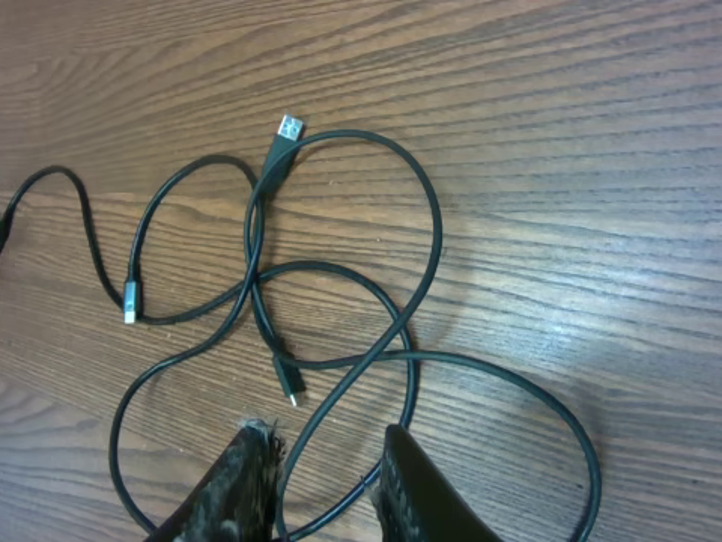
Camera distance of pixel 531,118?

239 mm

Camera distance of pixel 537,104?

239 mm

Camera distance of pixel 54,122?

409 mm

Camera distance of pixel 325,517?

248 mm

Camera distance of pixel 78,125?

394 mm

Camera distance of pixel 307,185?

289 mm

